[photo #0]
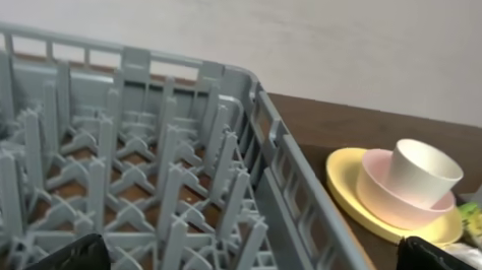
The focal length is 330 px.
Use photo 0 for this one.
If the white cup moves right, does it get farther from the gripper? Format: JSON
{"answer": true}
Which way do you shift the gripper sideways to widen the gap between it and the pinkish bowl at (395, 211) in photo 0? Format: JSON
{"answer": "left"}
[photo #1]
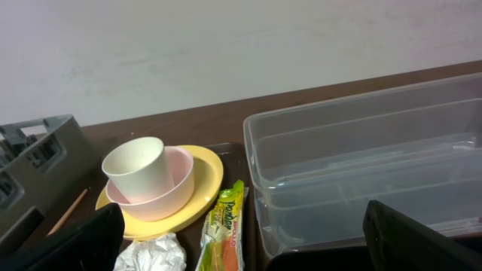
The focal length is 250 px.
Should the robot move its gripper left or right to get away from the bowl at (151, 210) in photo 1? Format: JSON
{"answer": "right"}
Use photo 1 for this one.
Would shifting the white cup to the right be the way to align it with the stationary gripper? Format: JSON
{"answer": true}
